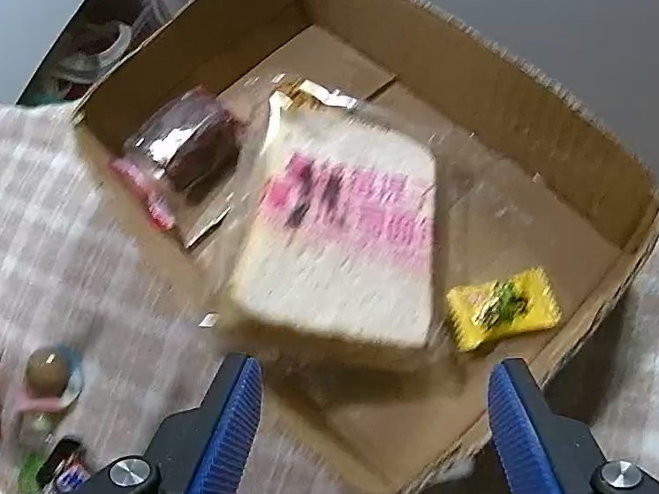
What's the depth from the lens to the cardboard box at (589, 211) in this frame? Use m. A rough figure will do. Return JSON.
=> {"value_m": 0.24}
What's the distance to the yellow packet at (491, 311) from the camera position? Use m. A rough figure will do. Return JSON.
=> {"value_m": 0.23}
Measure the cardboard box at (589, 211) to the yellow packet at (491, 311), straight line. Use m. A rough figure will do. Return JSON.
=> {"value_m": 0.07}
